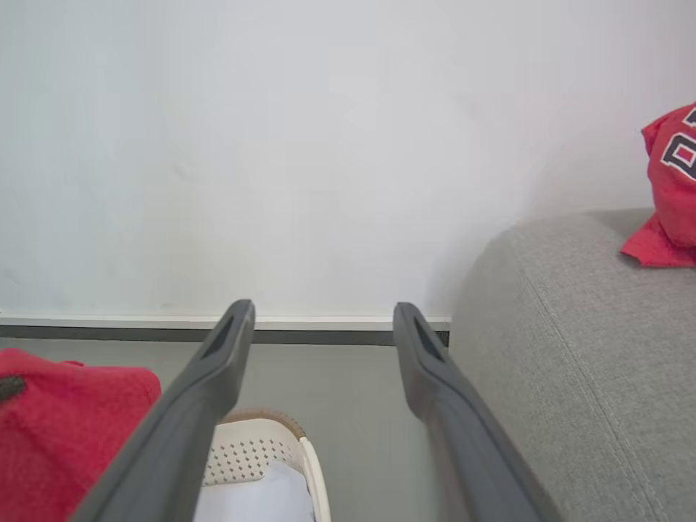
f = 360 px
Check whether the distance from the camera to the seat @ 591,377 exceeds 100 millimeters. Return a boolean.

true

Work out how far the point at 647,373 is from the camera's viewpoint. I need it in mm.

216

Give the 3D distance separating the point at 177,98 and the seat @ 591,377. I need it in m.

0.574

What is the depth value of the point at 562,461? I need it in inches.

8.4

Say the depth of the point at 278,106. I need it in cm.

49.7

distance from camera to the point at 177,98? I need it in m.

0.498

